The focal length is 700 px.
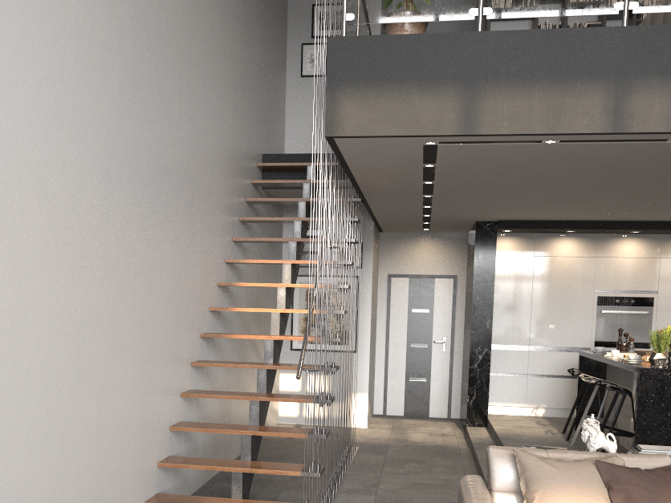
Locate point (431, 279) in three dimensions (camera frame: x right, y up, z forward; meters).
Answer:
(1.37, -0.41, 10.17)

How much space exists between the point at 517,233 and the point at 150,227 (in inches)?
217

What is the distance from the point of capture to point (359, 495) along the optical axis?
5.69 metres

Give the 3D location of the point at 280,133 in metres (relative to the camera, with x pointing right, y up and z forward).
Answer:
(-0.69, 1.44, 9.09)

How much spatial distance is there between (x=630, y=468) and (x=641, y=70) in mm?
2304

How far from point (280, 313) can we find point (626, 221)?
463 centimetres

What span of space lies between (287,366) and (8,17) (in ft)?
10.2

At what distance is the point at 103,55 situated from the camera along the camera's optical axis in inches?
163

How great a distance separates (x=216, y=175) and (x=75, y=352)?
291 centimetres

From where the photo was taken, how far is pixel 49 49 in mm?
3548

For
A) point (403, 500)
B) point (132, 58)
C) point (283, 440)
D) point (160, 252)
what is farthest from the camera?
point (283, 440)

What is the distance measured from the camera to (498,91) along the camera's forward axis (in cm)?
447

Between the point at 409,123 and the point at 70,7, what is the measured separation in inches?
78.8

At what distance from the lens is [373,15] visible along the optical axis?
15.4ft

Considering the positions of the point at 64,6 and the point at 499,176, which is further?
the point at 499,176

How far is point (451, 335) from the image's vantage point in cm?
1007

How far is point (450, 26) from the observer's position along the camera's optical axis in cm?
1043

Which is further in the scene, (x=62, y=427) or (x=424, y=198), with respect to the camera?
(x=424, y=198)

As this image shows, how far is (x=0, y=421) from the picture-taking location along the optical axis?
117 inches

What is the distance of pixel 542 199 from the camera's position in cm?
696

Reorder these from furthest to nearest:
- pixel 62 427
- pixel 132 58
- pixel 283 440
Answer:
1. pixel 283 440
2. pixel 132 58
3. pixel 62 427

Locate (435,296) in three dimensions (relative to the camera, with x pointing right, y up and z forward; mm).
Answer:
(1425, -646, 10138)
